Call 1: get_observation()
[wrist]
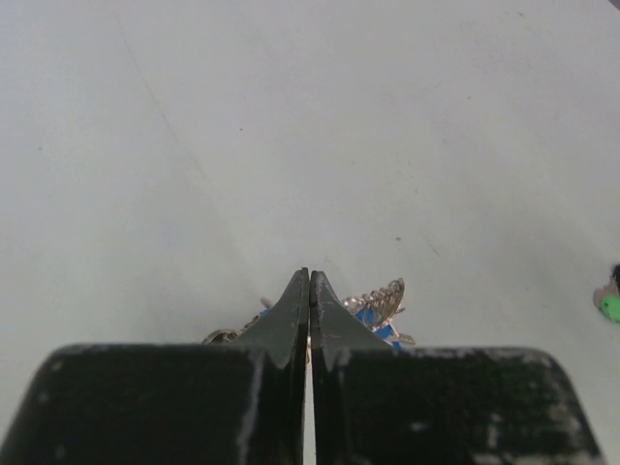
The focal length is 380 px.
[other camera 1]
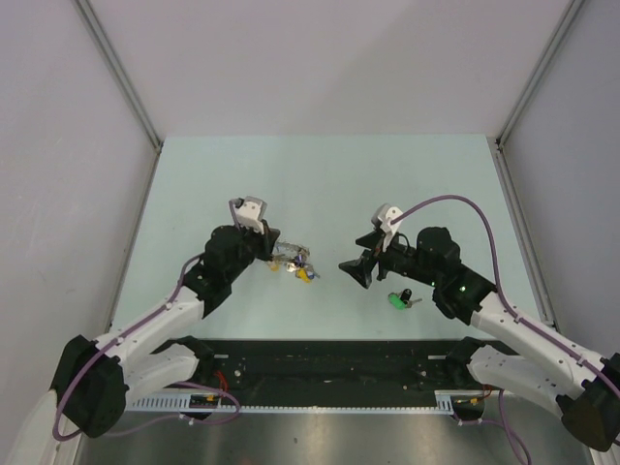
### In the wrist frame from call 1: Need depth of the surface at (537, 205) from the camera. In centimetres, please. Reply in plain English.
The distance between the lens and the surface at (537, 205) is 38.6 cm.

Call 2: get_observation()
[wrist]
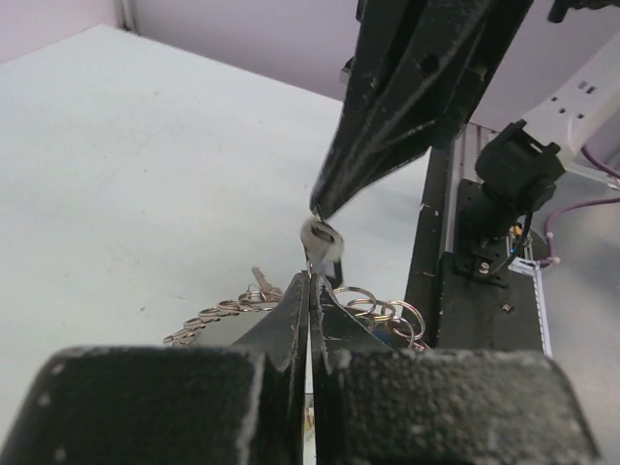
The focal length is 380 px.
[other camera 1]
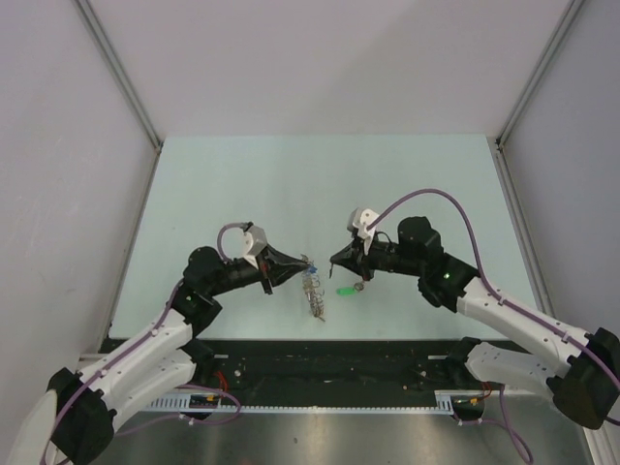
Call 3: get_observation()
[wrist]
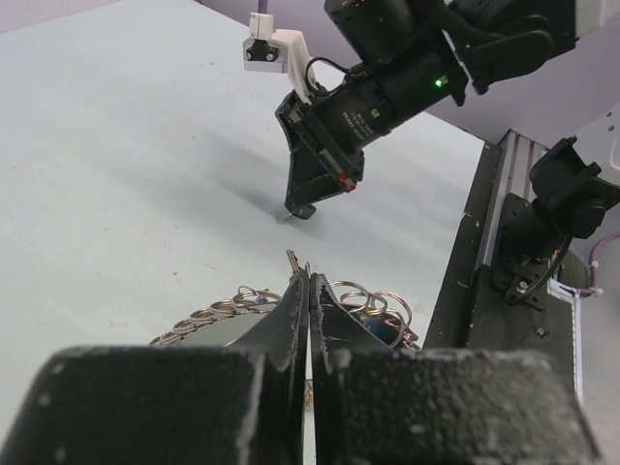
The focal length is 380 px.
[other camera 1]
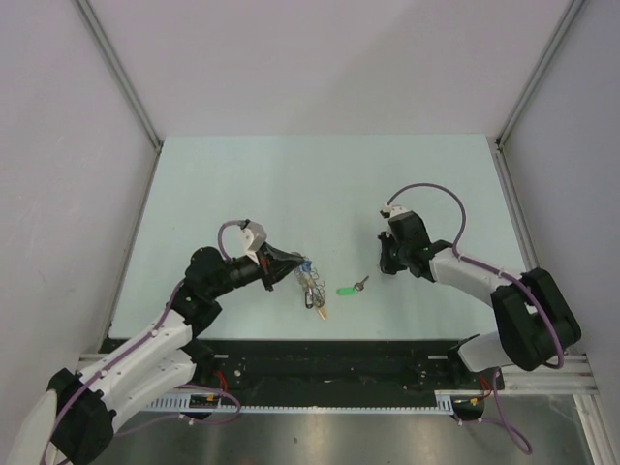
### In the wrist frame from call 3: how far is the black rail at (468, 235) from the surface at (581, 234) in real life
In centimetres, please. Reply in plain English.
Between the surface at (581, 234) and the black rail at (468, 235), the distance is 13.0 cm.

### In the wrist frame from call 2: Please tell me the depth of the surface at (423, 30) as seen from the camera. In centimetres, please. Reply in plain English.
The surface at (423, 30) has a depth from the camera of 15.5 cm.

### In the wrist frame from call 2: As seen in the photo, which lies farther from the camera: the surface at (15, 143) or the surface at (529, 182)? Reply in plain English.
Seen from the camera, of the surface at (15, 143) and the surface at (529, 182) the further one is the surface at (15, 143).

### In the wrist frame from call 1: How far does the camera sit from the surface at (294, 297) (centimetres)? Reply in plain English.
The photo places the surface at (294, 297) at a depth of 11.4 cm.

